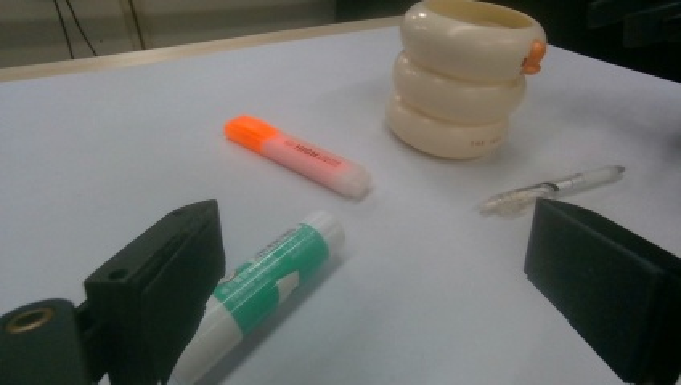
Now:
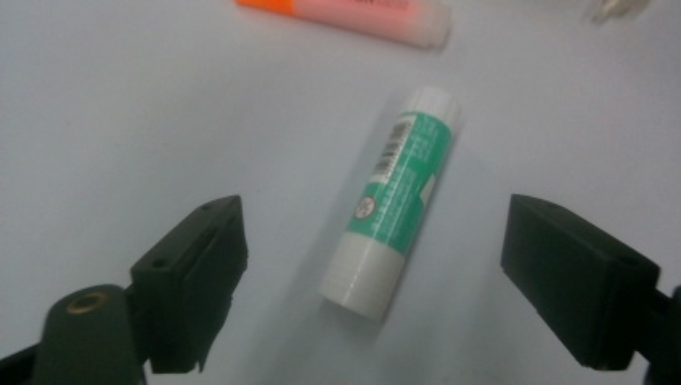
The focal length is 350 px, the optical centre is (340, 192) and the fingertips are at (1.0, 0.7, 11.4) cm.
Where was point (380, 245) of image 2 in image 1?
[226, 312]
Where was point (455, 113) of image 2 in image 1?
[337, 234]
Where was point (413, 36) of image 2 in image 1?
[337, 185]
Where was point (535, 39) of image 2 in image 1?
[433, 212]
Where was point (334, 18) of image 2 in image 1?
[287, 161]
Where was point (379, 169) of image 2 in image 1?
[257, 255]
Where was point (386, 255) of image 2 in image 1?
[226, 324]
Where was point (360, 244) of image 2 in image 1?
[211, 303]
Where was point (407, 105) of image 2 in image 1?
[303, 219]
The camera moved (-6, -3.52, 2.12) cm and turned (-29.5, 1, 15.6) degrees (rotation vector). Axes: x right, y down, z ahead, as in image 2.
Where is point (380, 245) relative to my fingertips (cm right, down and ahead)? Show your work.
In image 1: (226, 312)
Lens distortion: small
With the camera's turn undone = (226, 312) rotated by (29.5, -1, -15.6) degrees = (237, 155)
Shift in x = 237 − 380 = -143 px
Pixels from centre = 237 − 340 = -103 px
Depth = (focal length × move right − pixels from centre × move ahead) / shift = (350 × (-6) − (-103) × 2.12) / (-143) = (-2100 − (-218.36)) / (-143) = -1881.64 / (-143) = 13.2 cm
Right of the camera = (x − centre x) × depth / focal length = (380 − 340) × 13.2 / 350 = 1.5 cm
Down from the camera = (y − centre y) × depth / focal length = (245 − 192) × 13.2 / 350 = 2.0 cm
From the fingertips = (right, down, depth) − fingertips = (1.5, 2.0, 13.2) − (1.0, 0.7, 11.4) = (0.5, 1.3, 1.8) cm
Between the fingers? maybe
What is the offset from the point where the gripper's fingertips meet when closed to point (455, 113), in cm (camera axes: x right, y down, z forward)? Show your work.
In image 1: (337, 234)
Lens distortion: small
With the camera's turn undone = (337, 234) rotated by (29.5, -1, -15.6) degrees = (316, 48)
Shift in x = 316 − 455 = -139 px
Pixels from centre = 316 − 340 = -24 px
Depth = (focal length × move right − pixels from centre × move ahead) / shift = (350 × (-6) − (-24) × 2.12) / (-139) = (-2100 − (-50.88)) / (-139) = -2049.12 / (-139) = 14.7 cm
Right of the camera = (x − centre x) × depth / focal length = (455 − 340) × 14.7 / 350 = 4.8 cm
Down from the camera = (y − centre y) × depth / focal length = (113 − 192) × 14.7 / 350 = -3.3 cm
From the fingertips = (right, down, depth) − fingertips = (4.8, -3.3, 14.7) − (1.0, 0.7, 11.4) = (3.8, -4.0, 3.3) cm
Between the fingers? no
